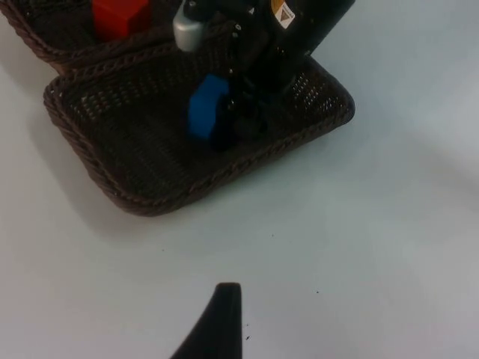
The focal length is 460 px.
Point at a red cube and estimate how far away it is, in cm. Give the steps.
Location: (118, 18)
Edges: (94, 20), (151, 20)
Apparent span = 151 − 94 = 57 px
Actual span ≈ 6.7 cm
Distance from the camera = focal length × actual span / apparent span = 460 × 6.7 / 57 = 54.1 cm
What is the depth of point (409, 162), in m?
0.561
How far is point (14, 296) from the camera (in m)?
0.393
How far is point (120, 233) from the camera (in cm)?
44.4
